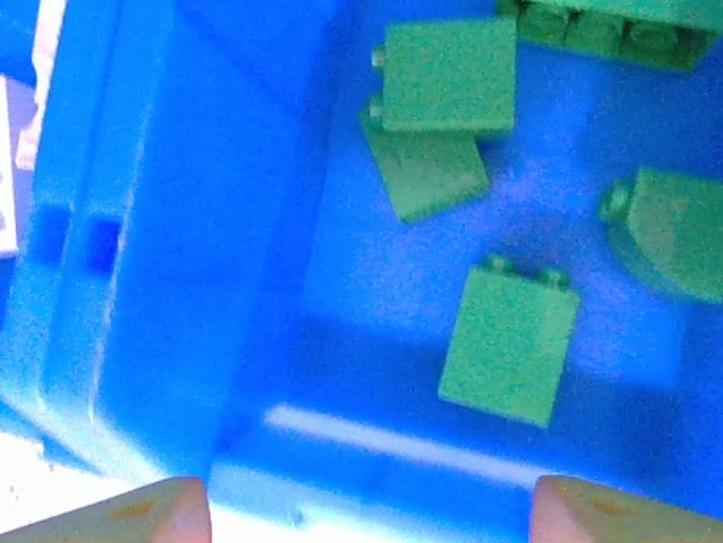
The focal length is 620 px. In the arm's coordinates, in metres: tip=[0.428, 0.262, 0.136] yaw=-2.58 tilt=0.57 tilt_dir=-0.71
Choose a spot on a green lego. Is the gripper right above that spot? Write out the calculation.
Green lego: pixel (644, 3)
Going straight down, the gripper lands at: (433, 410)
Offset right in the image ≈ 0.065 m
Offset up in the image ≈ 0.116 m
Image right, in the arm's axes = (cos(yaw), sin(yaw)) = (cos(-2.58), sin(-2.58)) = (-0.846, -0.533)
Image up, in the arm's axes = (-sin(yaw), cos(yaw)) = (0.533, -0.846)
Move = offset right × image right + offset up × image up = 0.065 × (-0.846, -0.533) + 0.116 × (0.533, -0.846) = (0.007, -0.133) m
Goal = tip + move = (0.428, 0.262) + (0.007, -0.133) = (0.435, 0.129) m
Distance to move = √(0.007² + (-0.133)²) = 0.133 m
Lined up (within 0.02 m)? 0.133 ≥ 0.02, so no
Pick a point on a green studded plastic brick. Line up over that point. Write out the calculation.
Green studded plastic brick: pixel (513, 323)
Going straight down, the gripper lands at: (433, 410)
Offset right in the image ≈ 0.026 m
Offset up in the image ≈ 0.028 m
Image right, in the arm's axes = (cos(yaw), sin(yaw)) = (cos(-2.58), sin(-2.58)) = (-0.846, -0.533)
Image up, in the arm's axes = (-sin(yaw), cos(yaw)) = (0.533, -0.846)
Move = offset right × image right + offset up × image up = 0.026 × (-0.846, -0.533) + 0.028 × (0.533, -0.846) = (-0.007, -0.038) m
Goal = tip + move = (0.428, 0.262) + (-0.007, -0.038) = (0.421, 0.224) m
Distance to move = √((-0.007)² + (-0.038)²) = 0.039 m
Lined up before moving (within 0.02 m)? 0.039 ≥ 0.02, so no
